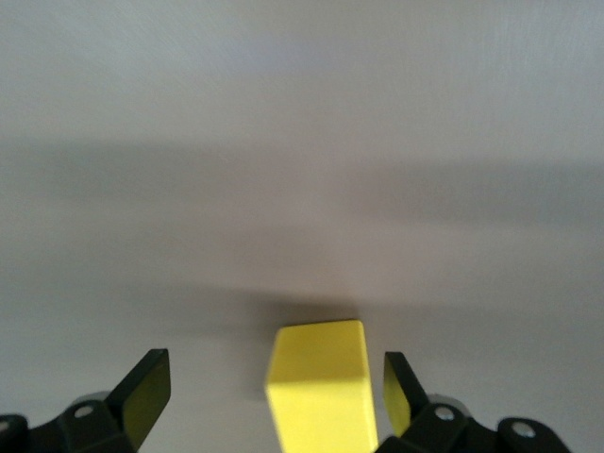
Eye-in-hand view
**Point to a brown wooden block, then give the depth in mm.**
Not found.

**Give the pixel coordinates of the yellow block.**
column 322, row 385

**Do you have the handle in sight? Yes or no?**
No.

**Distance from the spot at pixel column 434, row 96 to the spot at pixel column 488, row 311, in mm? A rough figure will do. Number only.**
121

